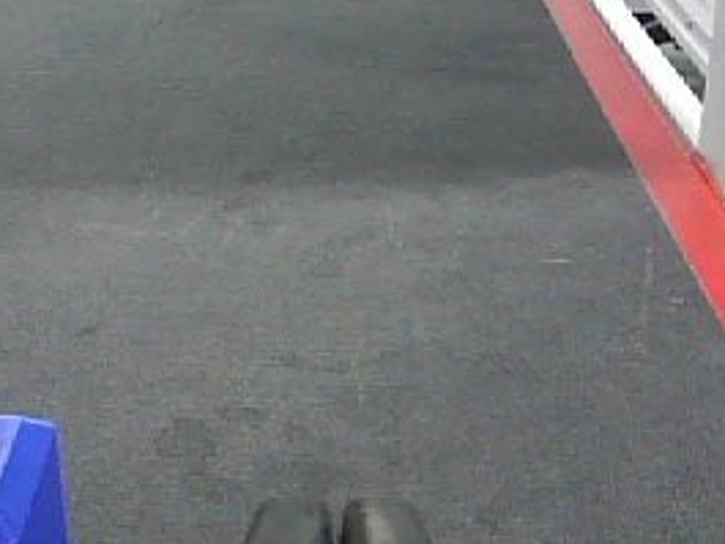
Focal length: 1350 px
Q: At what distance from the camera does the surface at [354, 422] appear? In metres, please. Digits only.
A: 0.439
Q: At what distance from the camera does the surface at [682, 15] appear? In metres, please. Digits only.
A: 0.747
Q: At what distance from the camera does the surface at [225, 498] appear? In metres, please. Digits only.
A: 0.404
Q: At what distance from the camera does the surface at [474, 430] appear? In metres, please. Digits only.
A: 0.436
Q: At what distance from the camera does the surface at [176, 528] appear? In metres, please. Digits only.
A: 0.390
